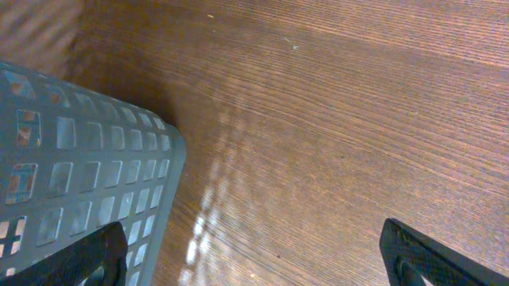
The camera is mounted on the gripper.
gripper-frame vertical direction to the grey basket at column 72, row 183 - Down
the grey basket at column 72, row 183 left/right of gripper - Left
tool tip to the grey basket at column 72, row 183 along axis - 0.086 m
